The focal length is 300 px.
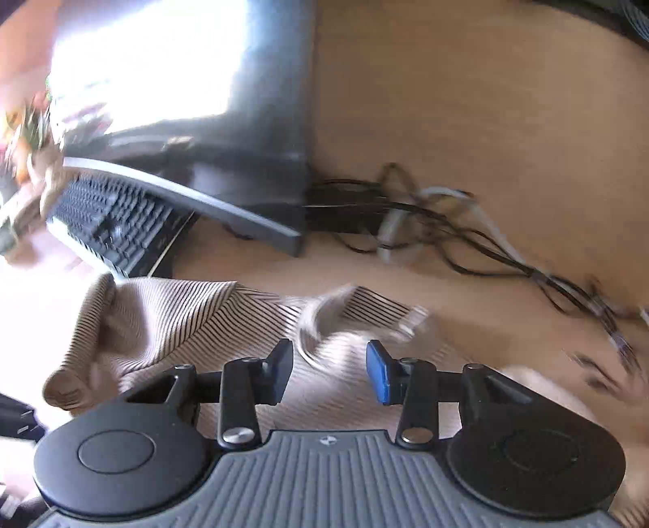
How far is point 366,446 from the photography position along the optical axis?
0.053m

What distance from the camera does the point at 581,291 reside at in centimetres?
26.4

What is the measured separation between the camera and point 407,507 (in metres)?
0.037

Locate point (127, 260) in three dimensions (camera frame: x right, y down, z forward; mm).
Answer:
(-237, -19, 289)

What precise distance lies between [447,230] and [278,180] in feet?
0.729

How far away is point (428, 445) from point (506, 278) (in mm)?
299

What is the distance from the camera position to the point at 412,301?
0.278 meters

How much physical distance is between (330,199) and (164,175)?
19.7 centimetres

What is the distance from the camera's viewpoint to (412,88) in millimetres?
274

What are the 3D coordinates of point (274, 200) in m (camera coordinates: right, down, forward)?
(-0.040, -0.052, 0.199)

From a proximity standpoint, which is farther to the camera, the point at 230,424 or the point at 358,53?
the point at 358,53

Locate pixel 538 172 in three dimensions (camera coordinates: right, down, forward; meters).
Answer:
(0.216, -0.112, 0.252)

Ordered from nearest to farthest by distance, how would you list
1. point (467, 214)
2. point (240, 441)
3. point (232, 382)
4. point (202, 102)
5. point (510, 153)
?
point (240, 441) < point (232, 382) < point (202, 102) < point (510, 153) < point (467, 214)

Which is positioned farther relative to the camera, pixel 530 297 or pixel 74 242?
pixel 74 242

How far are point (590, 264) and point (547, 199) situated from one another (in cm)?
10.0

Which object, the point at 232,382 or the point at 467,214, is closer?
the point at 232,382

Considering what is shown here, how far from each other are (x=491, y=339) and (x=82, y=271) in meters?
0.501

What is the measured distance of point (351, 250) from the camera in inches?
13.21

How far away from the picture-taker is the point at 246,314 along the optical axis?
227 mm

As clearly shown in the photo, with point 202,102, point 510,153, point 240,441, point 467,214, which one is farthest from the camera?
point 467,214

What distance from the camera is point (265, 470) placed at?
0.046 meters

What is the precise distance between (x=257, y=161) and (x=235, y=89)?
58mm

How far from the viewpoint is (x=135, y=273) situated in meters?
0.281
